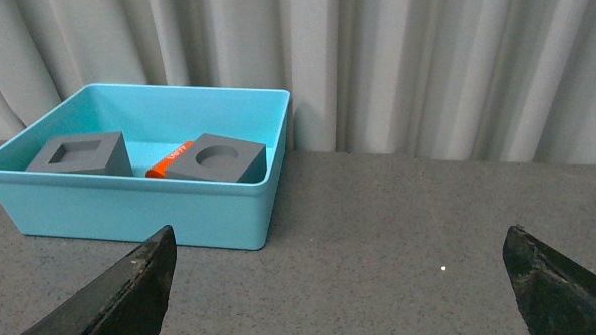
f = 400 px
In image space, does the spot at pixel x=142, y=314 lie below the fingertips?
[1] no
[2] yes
2
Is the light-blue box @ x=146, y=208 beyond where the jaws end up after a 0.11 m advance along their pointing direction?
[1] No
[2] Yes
2
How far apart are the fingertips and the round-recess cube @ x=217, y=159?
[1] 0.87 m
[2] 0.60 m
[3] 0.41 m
3
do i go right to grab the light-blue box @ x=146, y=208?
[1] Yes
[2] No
2
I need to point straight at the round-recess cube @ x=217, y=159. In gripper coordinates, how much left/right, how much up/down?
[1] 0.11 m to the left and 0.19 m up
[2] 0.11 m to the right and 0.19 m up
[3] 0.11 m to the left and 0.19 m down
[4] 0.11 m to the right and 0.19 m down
3
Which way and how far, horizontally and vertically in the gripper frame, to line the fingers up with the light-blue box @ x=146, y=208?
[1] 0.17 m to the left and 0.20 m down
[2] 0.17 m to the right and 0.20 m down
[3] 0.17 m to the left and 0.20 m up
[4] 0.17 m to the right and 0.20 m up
1
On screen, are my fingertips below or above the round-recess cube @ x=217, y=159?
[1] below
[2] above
1
